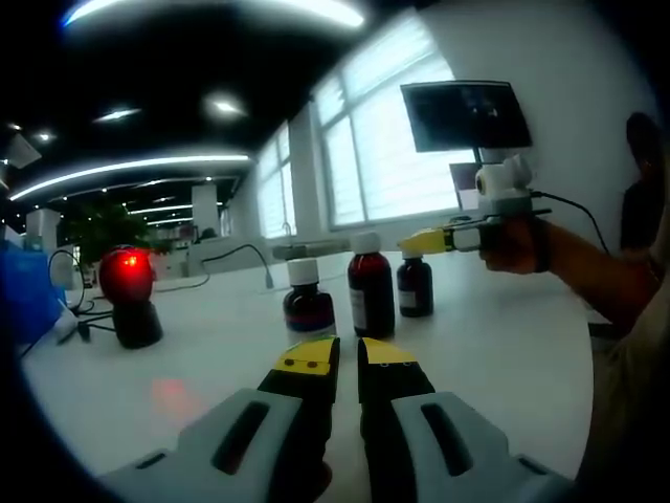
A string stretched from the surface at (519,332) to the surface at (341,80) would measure 2.5 m.
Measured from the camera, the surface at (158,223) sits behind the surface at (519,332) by 3.4 m.
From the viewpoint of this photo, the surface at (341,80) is 1.8 m away.
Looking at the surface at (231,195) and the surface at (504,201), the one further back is the surface at (231,195).
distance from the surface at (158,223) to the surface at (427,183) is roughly 5.1 m
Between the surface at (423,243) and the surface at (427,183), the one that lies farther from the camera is the surface at (427,183).
